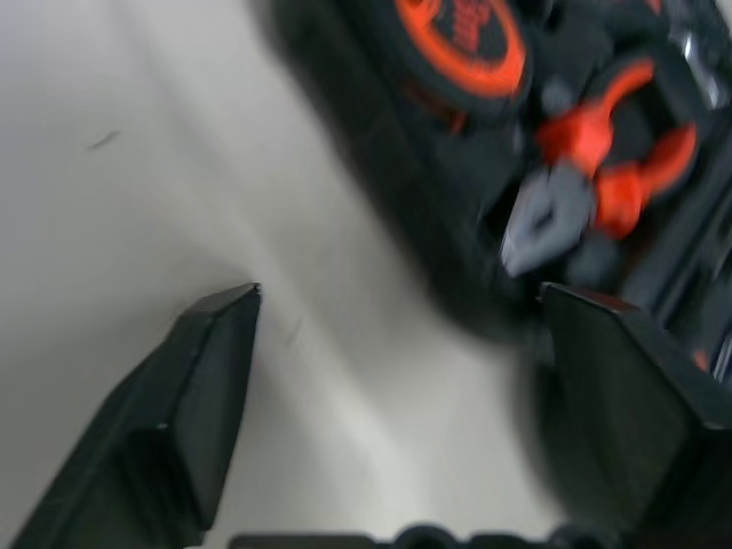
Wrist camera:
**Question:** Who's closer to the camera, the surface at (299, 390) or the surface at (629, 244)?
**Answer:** The surface at (299, 390).

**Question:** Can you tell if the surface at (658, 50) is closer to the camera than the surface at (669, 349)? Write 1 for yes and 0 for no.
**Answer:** 0

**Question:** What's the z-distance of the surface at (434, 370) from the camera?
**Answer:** 4.7 inches.

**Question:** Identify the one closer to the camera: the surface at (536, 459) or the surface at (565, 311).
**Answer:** The surface at (565, 311).

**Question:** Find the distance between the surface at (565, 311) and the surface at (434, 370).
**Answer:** 1.5 inches.

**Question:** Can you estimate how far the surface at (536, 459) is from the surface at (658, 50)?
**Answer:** 6.3 inches.

